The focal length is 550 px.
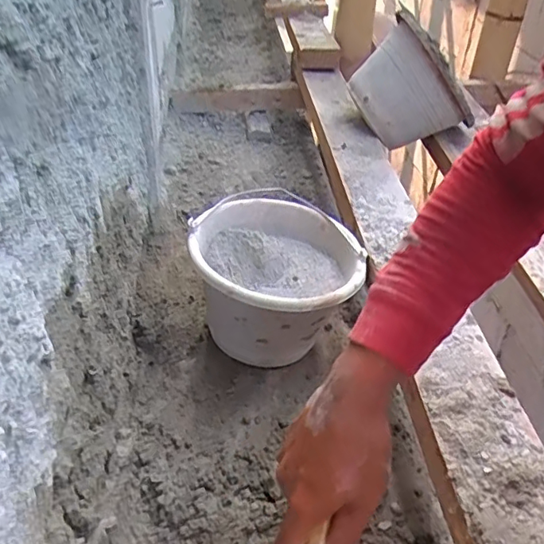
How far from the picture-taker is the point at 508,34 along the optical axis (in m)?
1.31

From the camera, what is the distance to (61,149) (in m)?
0.44

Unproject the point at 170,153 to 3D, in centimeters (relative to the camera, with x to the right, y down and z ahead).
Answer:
(-21.4, -24.9, 115.4)

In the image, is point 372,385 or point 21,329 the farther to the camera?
point 372,385

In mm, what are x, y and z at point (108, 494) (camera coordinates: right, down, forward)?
(-157, 214, 527)

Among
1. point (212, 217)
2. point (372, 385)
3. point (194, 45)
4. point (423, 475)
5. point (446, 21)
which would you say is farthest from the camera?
point (446, 21)

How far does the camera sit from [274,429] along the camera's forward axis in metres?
0.69

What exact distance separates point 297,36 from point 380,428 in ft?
3.73

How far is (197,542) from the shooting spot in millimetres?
550

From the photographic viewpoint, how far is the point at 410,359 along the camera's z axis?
1.349ft

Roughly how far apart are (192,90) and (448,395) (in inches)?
45.98

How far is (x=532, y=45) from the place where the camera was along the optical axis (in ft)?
4.90

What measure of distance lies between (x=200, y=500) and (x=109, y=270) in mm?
260

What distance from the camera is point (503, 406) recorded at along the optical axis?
0.54m

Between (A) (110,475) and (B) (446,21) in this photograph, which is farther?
(B) (446,21)

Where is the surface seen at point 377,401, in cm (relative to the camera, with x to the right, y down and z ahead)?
(7.7, 9.5, 40.0)

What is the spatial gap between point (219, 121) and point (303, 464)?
43.46 inches

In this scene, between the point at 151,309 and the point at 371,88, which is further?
the point at 371,88

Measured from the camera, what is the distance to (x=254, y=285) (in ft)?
2.50

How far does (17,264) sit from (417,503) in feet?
1.70

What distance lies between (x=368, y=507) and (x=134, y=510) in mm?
273

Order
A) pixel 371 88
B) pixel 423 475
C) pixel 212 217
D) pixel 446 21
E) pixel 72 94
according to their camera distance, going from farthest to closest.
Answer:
1. pixel 446 21
2. pixel 371 88
3. pixel 212 217
4. pixel 423 475
5. pixel 72 94

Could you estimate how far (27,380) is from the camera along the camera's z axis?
1.099 feet
